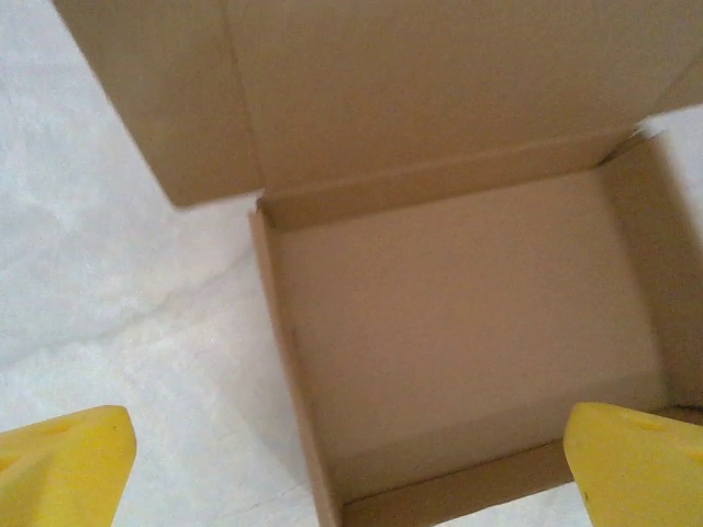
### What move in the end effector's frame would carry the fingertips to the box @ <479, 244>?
0.073 m right, then 0.021 m down, then 0.148 m forward

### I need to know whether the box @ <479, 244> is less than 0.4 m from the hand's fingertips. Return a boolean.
true

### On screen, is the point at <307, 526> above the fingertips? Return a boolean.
false

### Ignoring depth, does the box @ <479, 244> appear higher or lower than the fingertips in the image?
higher

